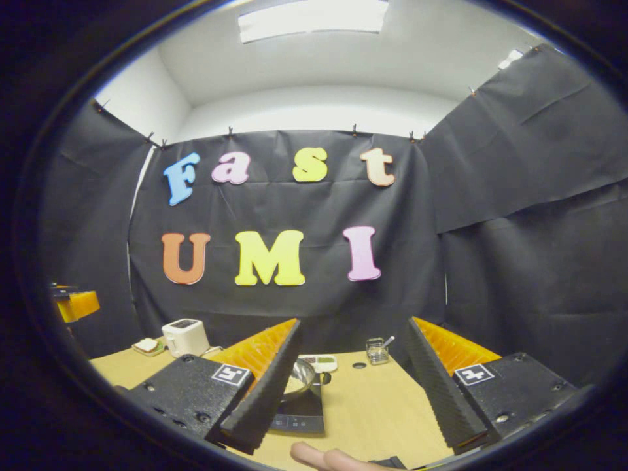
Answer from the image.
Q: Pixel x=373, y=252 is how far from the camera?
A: Maybe 95.9cm.
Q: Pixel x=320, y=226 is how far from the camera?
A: Maybe 101.0cm.
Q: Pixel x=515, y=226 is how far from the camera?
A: Maybe 46.7cm.
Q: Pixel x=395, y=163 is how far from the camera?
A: Maybe 108.9cm.
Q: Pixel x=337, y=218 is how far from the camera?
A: Maybe 100.8cm.
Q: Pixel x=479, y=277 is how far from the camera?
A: Maybe 64.1cm.
